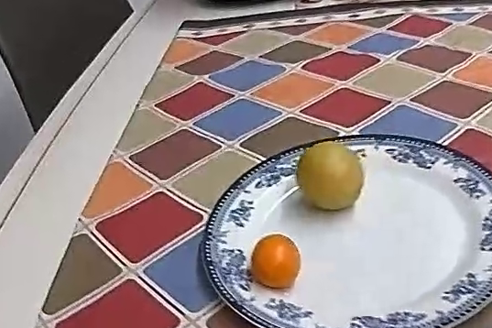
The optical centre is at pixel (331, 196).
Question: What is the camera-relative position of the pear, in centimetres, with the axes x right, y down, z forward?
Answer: (0.0, -2.0, 39.3)

